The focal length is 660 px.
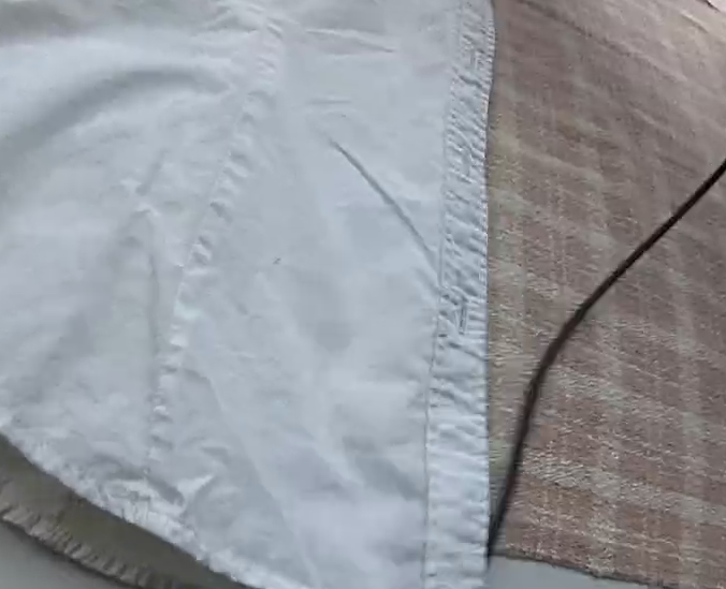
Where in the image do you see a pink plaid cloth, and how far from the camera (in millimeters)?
[672, 312], 312 millimeters

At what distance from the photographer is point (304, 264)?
23.7cm

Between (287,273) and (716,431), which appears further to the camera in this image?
(716,431)

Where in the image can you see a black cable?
[619, 269]

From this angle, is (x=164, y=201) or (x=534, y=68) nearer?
(x=164, y=201)

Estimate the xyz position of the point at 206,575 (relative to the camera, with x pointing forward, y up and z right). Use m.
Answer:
(0.185, -0.085, -0.048)

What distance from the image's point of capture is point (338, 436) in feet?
0.70

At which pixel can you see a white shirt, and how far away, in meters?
[211, 183], 0.238 meters

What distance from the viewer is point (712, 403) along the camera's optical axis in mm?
295

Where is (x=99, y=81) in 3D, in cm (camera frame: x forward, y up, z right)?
(23.9, 9.0, -9.9)

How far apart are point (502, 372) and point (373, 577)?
101 millimetres

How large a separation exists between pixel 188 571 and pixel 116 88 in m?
0.18

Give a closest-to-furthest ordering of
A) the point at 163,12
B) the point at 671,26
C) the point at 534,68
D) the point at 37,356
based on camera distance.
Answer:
the point at 37,356, the point at 163,12, the point at 534,68, the point at 671,26

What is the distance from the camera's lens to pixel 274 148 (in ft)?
0.85

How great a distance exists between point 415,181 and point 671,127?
0.23m

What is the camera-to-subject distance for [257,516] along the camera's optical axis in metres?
0.19

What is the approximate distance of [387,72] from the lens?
0.31 metres

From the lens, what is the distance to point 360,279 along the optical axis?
0.792 ft

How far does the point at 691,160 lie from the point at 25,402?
0.39 m

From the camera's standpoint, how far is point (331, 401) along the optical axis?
0.22 meters
